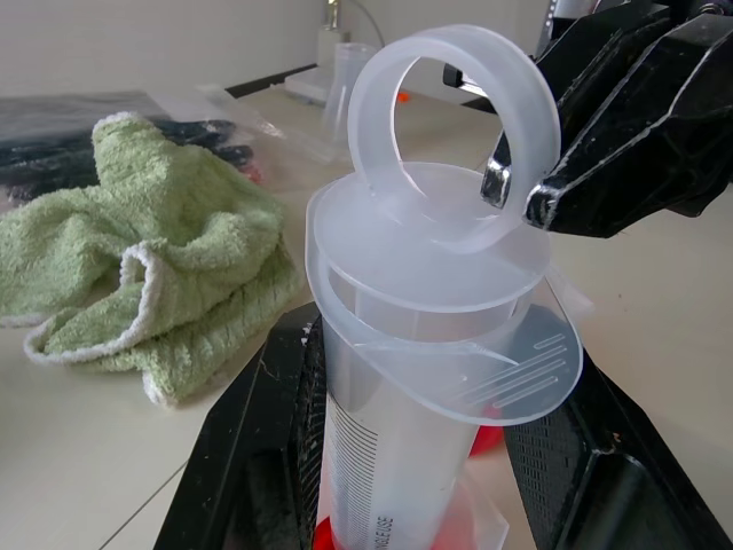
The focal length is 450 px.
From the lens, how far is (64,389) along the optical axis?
27.9cm

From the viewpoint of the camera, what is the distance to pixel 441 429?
0.263 feet

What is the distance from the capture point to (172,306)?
281 millimetres

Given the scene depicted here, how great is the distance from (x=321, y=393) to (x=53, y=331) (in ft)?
0.905

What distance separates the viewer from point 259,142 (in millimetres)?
480

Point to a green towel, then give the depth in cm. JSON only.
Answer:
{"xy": [139, 253], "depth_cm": 27.4}

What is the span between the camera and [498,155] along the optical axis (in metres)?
0.067

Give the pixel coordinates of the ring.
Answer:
(458, 138)

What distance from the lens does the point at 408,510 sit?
0.100 m

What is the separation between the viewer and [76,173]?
1.245 ft

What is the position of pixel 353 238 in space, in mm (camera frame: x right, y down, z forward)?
(-2, -6, 70)

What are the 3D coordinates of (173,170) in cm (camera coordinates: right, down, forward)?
(-14.5, -8.3, 34.5)

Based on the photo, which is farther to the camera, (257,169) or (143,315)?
(257,169)

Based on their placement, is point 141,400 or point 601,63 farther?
point 141,400

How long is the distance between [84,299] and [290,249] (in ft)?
0.531

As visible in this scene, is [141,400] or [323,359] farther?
[141,400]

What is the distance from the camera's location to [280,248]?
38.4 cm

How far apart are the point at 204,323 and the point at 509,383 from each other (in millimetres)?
275

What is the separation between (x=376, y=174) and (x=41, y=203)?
0.356m
